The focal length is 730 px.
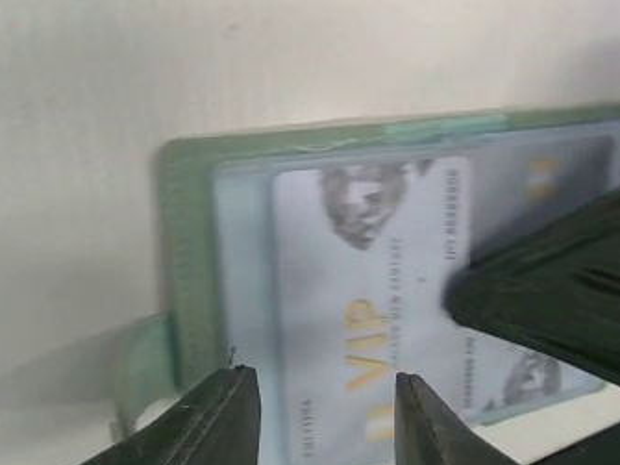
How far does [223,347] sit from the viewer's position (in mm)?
182

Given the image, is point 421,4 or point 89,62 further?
point 421,4

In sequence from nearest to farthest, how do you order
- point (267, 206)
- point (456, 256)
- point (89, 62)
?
point (89, 62), point (267, 206), point (456, 256)

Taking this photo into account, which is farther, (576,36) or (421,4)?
(576,36)

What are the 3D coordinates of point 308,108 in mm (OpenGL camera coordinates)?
(0, 30, -182)

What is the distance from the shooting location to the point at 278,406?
0.622 feet

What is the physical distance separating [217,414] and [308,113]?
92mm

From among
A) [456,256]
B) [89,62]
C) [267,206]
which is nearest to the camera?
[89,62]

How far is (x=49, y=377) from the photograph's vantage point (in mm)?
168

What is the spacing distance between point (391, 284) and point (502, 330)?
0.107 feet

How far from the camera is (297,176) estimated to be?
178mm

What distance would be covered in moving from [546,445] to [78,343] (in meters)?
0.18

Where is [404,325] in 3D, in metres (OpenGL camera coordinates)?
(0.027, -0.026, -0.202)

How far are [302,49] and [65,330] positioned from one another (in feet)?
0.28

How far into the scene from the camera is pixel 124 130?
0.534 ft

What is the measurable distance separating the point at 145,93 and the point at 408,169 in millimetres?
69

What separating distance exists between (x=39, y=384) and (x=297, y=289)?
6.5cm

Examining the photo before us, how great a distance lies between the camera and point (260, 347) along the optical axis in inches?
7.23

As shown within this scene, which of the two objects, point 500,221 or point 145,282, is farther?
point 500,221

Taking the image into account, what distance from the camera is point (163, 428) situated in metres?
0.10

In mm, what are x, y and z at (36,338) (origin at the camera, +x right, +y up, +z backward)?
(-62, -24, -164)

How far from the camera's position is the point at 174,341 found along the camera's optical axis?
17.8 centimetres

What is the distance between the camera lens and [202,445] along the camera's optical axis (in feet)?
0.32
